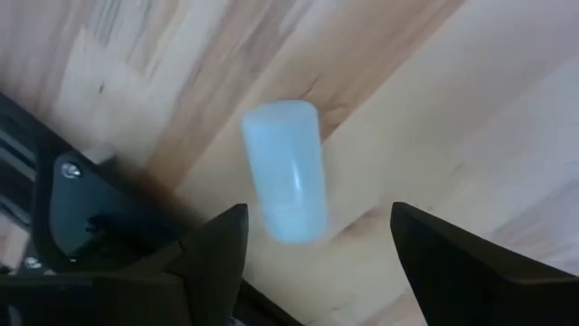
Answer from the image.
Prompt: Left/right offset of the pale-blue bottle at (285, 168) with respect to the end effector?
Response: left 13 millimeters

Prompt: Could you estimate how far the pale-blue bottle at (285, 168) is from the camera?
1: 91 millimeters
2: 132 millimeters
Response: 2

